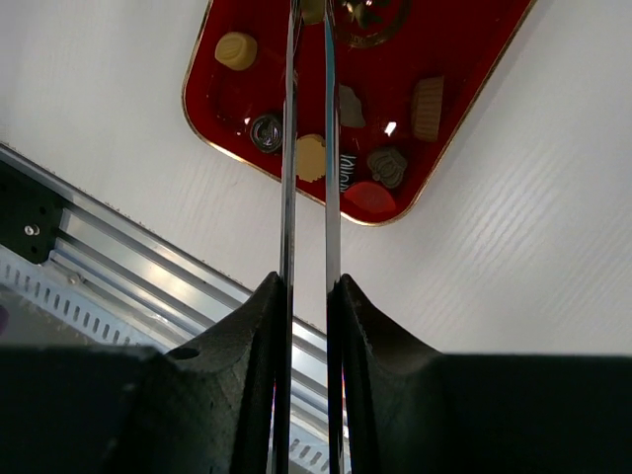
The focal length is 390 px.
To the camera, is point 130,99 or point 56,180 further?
point 56,180

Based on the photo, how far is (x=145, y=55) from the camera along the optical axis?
0.885 ft

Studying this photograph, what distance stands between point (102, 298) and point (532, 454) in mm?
380

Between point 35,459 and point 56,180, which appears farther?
point 56,180

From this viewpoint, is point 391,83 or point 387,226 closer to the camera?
point 391,83

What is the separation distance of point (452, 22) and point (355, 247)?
15.2cm

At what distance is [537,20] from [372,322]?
214mm

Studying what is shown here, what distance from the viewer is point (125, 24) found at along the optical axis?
0.266m

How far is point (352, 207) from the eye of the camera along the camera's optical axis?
0.254m

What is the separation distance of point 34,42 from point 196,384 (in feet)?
1.161

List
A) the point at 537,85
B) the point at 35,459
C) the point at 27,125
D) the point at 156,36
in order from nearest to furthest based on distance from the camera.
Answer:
the point at 35,459 → the point at 537,85 → the point at 156,36 → the point at 27,125

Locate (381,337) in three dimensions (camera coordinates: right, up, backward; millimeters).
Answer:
(14, -23, -87)

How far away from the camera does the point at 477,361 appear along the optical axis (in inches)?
1.35

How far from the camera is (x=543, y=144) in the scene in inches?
9.11

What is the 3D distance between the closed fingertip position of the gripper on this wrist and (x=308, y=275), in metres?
0.144

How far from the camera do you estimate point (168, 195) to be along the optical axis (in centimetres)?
29.9

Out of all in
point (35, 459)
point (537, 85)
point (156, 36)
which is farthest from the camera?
point (156, 36)

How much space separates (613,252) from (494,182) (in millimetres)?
86

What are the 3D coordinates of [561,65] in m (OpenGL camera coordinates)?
(0.139, 0.097, -0.218)

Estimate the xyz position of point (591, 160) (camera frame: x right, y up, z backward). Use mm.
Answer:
(163, 45, -228)

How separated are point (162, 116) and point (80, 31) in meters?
0.083

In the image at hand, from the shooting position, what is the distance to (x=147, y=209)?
30.7cm

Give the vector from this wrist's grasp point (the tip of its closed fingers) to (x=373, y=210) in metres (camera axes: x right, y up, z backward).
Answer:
(0.039, 0.035, -0.104)

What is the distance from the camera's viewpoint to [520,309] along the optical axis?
0.264 m

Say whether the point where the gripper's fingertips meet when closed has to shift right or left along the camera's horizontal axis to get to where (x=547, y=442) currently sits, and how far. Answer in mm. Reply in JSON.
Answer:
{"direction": "right", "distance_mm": 21}

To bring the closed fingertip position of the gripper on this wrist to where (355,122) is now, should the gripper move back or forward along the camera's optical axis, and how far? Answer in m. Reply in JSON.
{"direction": "forward", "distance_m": 0.089}

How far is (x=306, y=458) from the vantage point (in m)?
0.346
